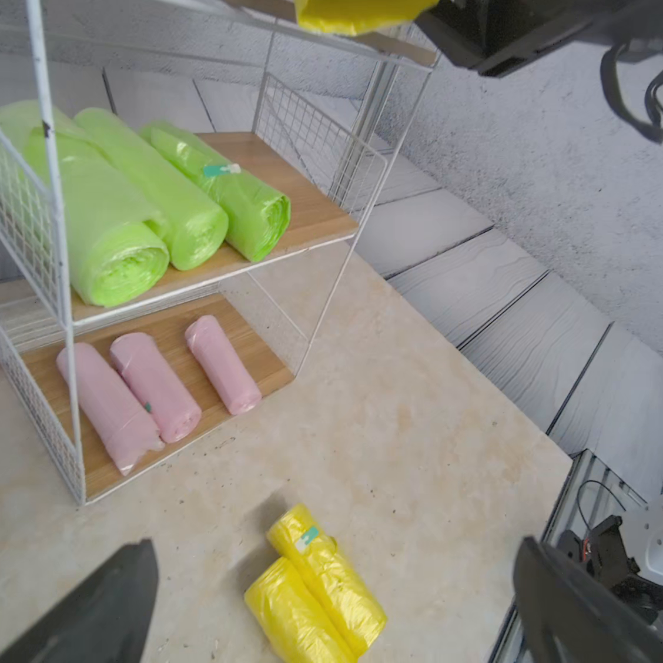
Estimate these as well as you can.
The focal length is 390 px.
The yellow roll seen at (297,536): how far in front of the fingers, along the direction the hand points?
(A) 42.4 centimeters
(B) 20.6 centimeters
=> B
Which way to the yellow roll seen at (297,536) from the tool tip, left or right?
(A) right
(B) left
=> B
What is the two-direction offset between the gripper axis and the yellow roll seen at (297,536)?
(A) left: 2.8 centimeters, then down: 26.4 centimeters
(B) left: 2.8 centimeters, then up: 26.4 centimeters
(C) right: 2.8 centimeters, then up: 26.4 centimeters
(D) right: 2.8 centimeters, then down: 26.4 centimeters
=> A
